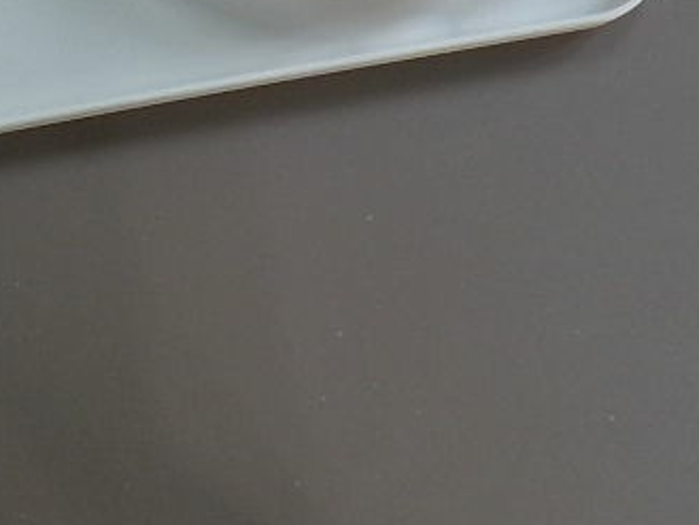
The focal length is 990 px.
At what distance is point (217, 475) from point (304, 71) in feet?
0.480

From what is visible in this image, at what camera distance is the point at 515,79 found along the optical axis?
0.372 m

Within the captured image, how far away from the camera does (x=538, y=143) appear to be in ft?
1.210

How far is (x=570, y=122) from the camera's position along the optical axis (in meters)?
0.371

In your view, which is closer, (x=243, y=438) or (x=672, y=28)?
(x=243, y=438)

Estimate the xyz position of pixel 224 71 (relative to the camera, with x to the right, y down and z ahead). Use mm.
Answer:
(-45, -68, 361)

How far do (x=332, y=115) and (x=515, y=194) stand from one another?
72mm

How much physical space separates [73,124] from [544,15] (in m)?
0.176

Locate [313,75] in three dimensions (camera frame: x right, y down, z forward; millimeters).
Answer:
(-13, -68, 366)

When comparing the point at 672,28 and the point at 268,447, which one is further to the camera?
the point at 672,28

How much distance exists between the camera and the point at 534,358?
0.355 meters

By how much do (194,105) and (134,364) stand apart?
96 millimetres

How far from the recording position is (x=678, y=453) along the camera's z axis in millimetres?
354

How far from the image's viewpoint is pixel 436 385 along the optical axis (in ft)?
1.151

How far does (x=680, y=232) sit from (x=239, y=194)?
162mm

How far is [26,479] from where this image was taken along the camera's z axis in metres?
0.334

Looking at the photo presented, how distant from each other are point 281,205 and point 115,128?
0.065m

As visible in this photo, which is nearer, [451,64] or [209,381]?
[209,381]

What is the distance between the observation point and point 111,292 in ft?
1.139

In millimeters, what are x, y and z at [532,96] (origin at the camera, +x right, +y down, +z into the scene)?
(67, -60, 371)

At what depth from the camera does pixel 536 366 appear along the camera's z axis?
35.5cm
